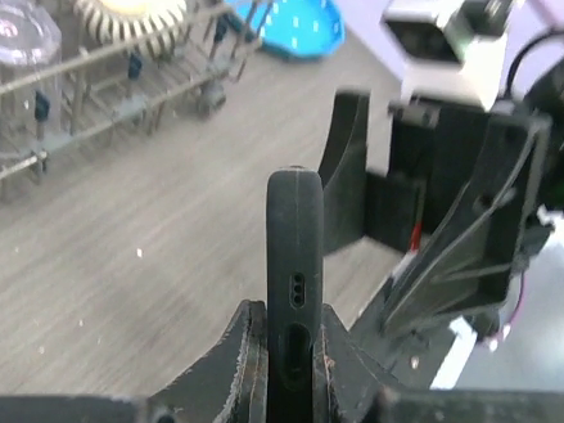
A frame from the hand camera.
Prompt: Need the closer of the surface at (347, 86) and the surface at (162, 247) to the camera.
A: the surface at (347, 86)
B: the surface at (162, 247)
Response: B

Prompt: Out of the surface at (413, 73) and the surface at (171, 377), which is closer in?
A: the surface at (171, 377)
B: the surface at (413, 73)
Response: B

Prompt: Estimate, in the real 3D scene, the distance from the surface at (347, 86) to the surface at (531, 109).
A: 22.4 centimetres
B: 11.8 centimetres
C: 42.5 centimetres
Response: C

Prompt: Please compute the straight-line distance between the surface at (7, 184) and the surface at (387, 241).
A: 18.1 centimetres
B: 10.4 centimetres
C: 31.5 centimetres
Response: C

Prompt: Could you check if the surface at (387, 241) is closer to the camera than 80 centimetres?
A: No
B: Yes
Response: B

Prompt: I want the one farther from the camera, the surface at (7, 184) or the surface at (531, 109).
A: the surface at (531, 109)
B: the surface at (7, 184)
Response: B

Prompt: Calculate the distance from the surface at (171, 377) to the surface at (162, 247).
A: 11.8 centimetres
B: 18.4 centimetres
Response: A

